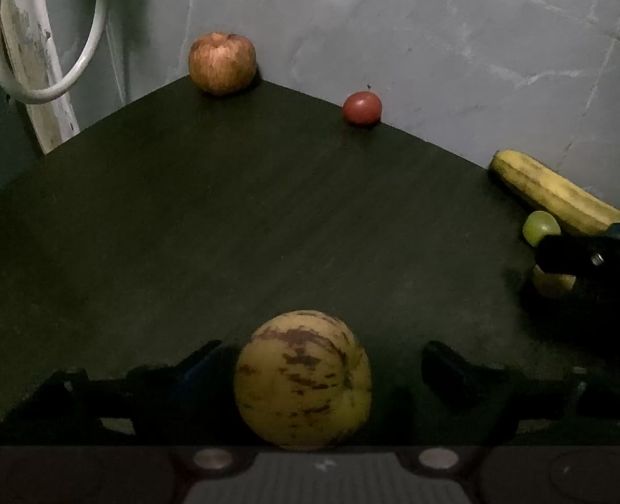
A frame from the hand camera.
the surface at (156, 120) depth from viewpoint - 0.31 metres
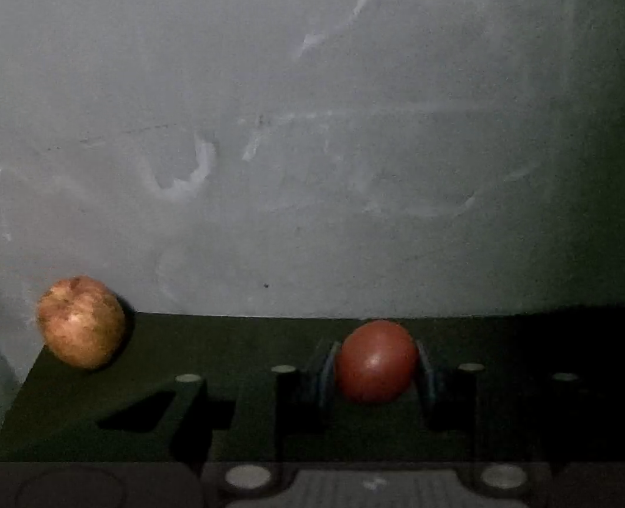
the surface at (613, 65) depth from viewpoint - 0.16 metres
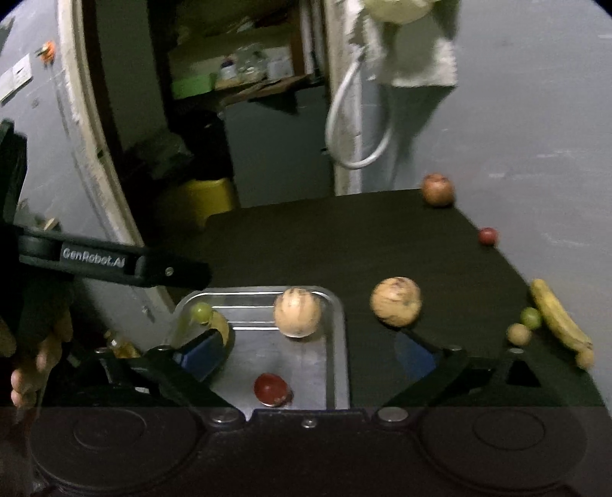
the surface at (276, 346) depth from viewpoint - 0.30 metres
